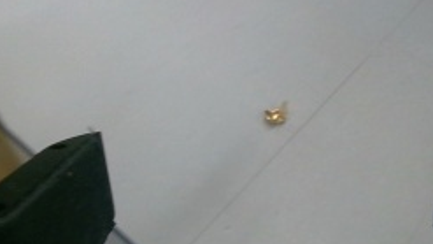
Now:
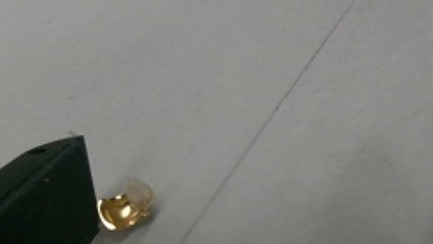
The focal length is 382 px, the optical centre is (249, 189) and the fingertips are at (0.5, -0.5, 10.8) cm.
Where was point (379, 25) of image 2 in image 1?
[385, 69]
